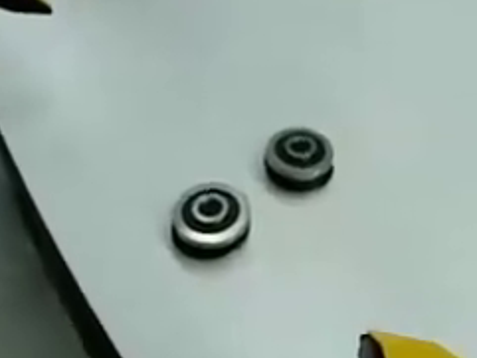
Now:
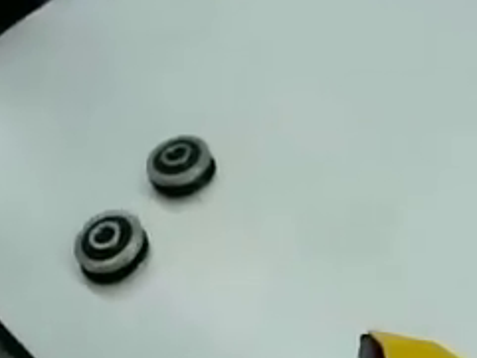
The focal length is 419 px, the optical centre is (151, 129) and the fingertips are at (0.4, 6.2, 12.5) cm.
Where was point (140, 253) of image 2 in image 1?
[241, 236]
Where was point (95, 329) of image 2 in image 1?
[173, 303]
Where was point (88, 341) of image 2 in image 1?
[160, 313]
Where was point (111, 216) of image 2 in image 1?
[220, 189]
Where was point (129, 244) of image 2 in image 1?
[233, 224]
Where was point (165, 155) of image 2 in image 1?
[289, 143]
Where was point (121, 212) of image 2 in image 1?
[231, 189]
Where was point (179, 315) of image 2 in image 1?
[261, 310]
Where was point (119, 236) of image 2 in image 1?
[225, 213]
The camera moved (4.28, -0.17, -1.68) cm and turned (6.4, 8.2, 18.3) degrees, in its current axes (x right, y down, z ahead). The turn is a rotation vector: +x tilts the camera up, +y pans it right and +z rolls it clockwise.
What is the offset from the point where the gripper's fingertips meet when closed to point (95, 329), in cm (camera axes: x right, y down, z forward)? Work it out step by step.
In image 1: (173, 303)
Lens distortion: too large to triangulate
Depth ~ 20.4 cm
Right of the camera ~ -3.0 cm
Down from the camera ~ 10.6 cm
Offset = (right, down, depth) - fingertips = (-3.0, 10.6, 20.4) - (0.4, 6.2, 12.5) = (-3.4, 4.4, 7.9) cm
If I closed now, would that point be between the fingertips? no
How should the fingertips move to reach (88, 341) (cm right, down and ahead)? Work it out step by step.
In image 1: (160, 313)
Lens distortion: too large to triangulate
Depth ~ 20.0 cm
Right of the camera ~ -3.4 cm
Down from the camera ~ 11.2 cm
Offset = (right, down, depth) - fingertips = (-3.4, 11.2, 20.0) - (0.4, 6.2, 12.5) = (-3.8, 5.0, 7.5) cm
If I closed now, would that point be between the fingertips? no
